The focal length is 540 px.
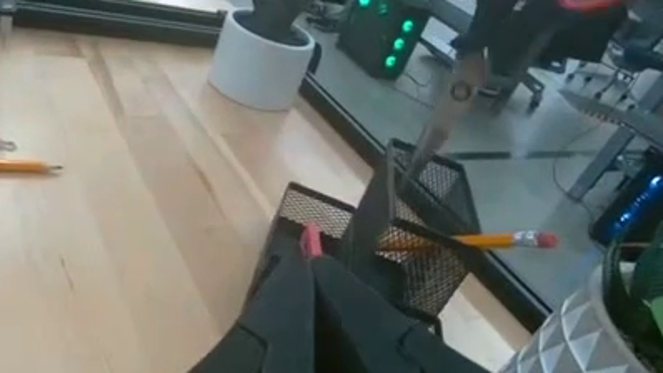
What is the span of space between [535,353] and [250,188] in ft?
0.82

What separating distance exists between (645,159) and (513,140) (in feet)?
2.52

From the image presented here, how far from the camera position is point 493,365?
0.38 meters

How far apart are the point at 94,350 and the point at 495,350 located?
0.27m

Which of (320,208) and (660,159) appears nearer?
(320,208)

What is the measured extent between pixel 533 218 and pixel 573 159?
117.6 centimetres

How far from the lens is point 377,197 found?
1.147 feet

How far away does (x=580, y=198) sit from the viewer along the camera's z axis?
315.7cm

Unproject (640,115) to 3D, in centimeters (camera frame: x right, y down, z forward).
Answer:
(158.9, -36.6, 304.0)

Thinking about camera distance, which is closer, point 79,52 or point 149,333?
point 149,333

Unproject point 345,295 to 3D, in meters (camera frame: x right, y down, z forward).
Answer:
(0.002, 0.017, 0.085)

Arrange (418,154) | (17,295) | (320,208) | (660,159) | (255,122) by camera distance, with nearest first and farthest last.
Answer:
(17,295) → (418,154) → (320,208) → (255,122) → (660,159)

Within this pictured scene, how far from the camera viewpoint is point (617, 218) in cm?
280.3

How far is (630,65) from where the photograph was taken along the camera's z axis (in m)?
3.76

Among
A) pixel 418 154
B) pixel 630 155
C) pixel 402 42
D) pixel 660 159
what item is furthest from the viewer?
pixel 402 42

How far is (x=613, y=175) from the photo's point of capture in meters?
3.26

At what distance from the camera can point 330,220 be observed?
404 mm

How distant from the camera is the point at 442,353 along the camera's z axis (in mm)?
68

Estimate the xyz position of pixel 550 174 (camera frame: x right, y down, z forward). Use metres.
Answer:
(1.247, -0.070, 3.308)

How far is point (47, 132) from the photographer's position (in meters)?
0.39

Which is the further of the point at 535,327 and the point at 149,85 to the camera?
the point at 149,85

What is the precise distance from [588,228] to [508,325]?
268.6 cm

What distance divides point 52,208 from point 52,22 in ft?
0.96
